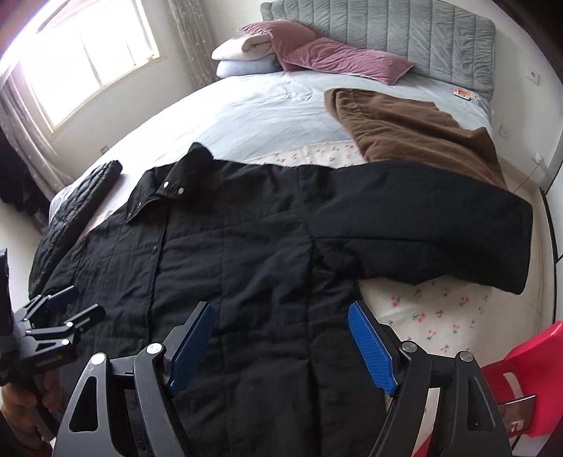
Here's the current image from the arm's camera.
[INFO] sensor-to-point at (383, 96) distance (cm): 49.2
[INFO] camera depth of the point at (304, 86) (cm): 77.1
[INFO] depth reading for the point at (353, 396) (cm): 17.2
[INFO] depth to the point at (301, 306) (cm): 24.2
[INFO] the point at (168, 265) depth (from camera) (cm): 30.9
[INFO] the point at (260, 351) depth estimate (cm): 22.0
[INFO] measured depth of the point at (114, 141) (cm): 154.8
